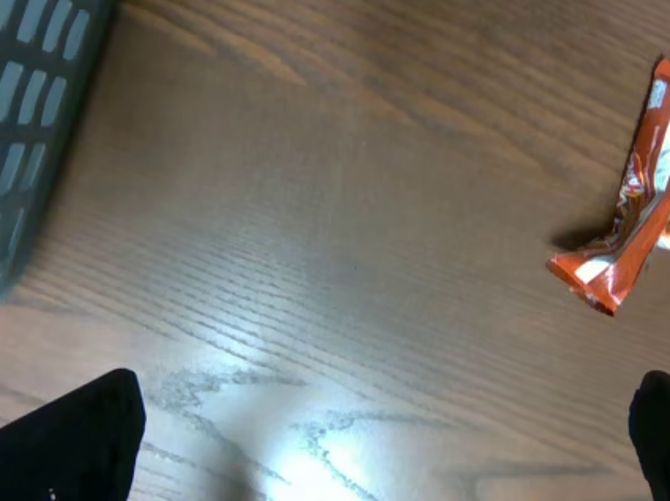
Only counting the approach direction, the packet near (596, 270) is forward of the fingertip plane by 19.7 centimeters.
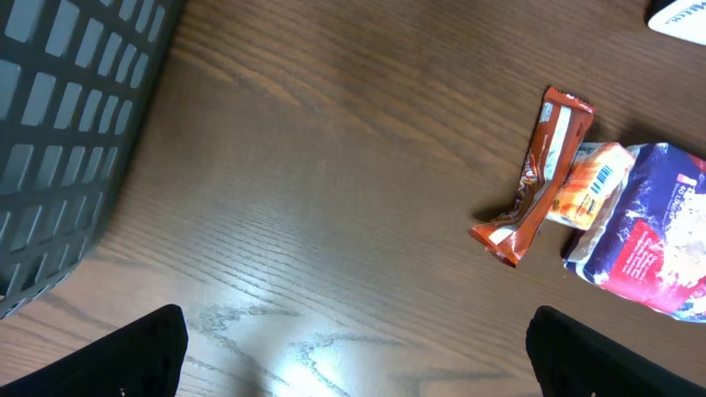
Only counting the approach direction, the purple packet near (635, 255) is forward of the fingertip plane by 17.6 centimeters.
